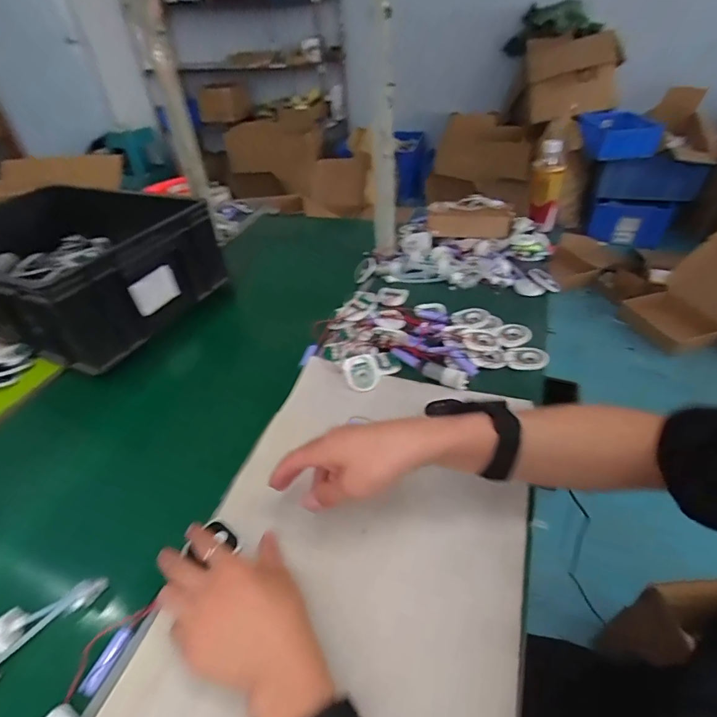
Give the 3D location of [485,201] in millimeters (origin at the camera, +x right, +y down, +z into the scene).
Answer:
(281, -346, 947)

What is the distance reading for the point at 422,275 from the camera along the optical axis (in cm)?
86.1

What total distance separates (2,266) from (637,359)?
2280 mm

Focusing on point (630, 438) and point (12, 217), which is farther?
point (12, 217)

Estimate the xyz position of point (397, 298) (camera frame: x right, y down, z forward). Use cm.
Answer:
(7.5, -11.5, 82.1)

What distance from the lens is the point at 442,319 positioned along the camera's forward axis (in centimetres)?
73.2

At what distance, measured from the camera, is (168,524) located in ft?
3.054

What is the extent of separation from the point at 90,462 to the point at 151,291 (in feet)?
1.214

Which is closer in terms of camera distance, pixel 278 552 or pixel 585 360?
pixel 278 552

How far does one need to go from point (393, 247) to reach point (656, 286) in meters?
1.979

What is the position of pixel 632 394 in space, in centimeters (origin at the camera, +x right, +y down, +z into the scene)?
(124.2, 16.3, 190.9)

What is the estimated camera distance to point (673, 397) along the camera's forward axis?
1848mm

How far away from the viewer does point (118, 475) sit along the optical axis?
0.881m

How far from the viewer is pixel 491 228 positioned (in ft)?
2.858

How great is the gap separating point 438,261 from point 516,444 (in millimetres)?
548

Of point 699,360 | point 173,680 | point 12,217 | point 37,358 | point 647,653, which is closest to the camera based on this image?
point 173,680

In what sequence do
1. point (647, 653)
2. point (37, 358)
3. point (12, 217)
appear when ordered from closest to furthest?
point (37, 358), point (647, 653), point (12, 217)

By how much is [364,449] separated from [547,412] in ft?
0.597

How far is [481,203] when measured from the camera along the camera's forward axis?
0.946m

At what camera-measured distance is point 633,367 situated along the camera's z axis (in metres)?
1.916

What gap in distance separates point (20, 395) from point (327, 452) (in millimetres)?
606

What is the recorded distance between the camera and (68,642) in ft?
1.565
